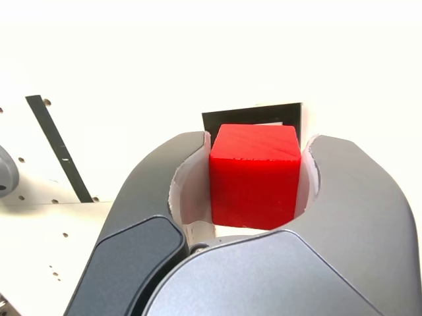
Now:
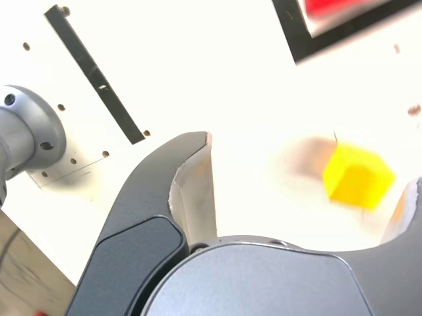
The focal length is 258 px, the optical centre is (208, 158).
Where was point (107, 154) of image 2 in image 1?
[56, 202]
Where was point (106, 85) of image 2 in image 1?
[69, 159]
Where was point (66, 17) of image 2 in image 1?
[46, 106]
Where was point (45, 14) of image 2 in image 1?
[26, 97]
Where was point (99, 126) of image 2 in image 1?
[55, 182]
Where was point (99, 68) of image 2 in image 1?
[66, 147]
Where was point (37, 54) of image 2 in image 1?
[10, 119]
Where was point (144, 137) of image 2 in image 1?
[93, 201]
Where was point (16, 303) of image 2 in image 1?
out of view
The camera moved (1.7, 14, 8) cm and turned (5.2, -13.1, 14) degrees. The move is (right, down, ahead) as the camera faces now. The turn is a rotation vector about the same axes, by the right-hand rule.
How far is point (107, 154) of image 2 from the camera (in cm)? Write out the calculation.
Match in image 1: (56, 202)
Lens distortion: small
Corrected for the turn = (56, 202) rotated by (-5.2, 13.1, -14) degrees = (140, 248)
Parallax in y = 248 - 154 = 94 px
Pixels from centre = 248 - 158 = 90 px
Depth = (focal length × move down - pixels from centre × move ahead) / parallax = (258 × 14 - 90 × 8) / 94 = (3612 - 720) / 94 = 2892 / 94 = 30.8 cm
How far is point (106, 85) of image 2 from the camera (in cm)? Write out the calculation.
Match in image 1: (69, 159)
Lens distortion: small
Corrected for the turn = (69, 159) rotated by (-5.2, 13.1, -14) degrees = (143, 205)
Parallax in y = 205 - 85 = 120 px
Pixels from centre = 205 - 158 = 47 px
Depth = (focal length × move down - pixels from centre × move ahead) / parallax = (258 × 14 - 47 × 8) / 120 = (3612 - 376) / 120 = 3236 / 120 = 27.0 cm
